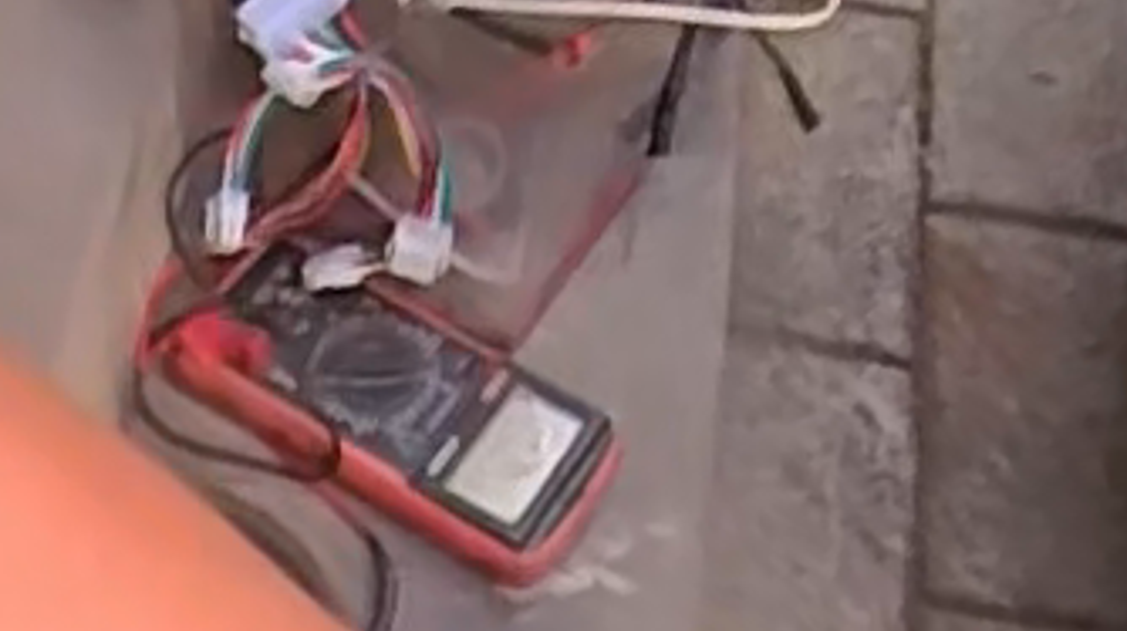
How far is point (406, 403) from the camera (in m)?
0.872
